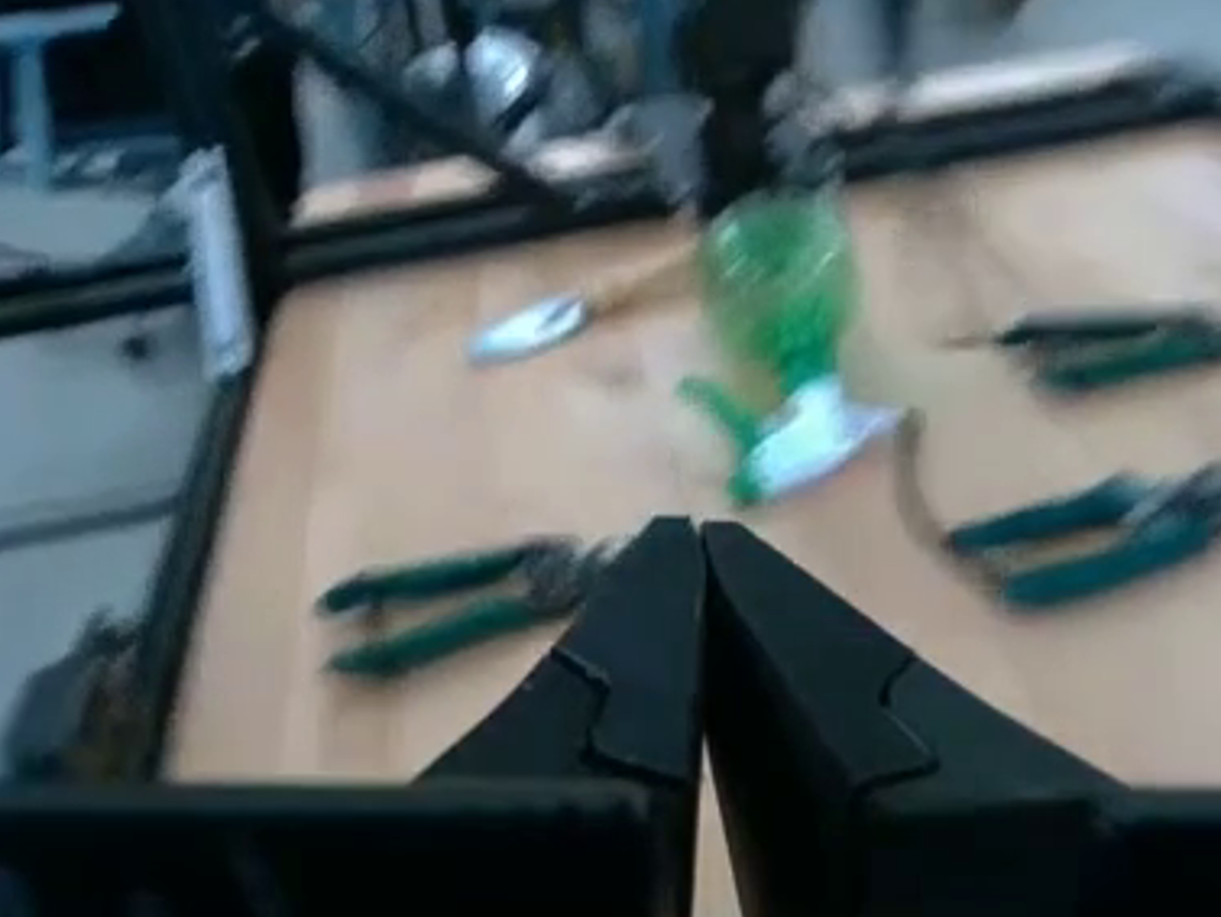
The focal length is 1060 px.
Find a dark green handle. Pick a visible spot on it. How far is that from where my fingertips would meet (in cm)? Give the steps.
Where the fingertips would meet: pixel (710, 567), depth ≈ 10.9 cm
Dark green handle: pixel (377, 659), depth ≈ 43.6 cm
Ahead = object depth - fingertip depth = 43.6 - 10.9 = 32.7 cm
Right of the fingertips ≈ -10.6 cm
Down from the fingertips ≈ 9.4 cm
Distance = sqrt(ahead^2 + right^2 + down^2) = sqrt(32.7^2 + (-10.6)^2 + 9.4^2) = 35.6 cm
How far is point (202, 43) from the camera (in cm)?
67.0
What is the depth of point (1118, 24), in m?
3.534
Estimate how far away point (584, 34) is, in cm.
310.2
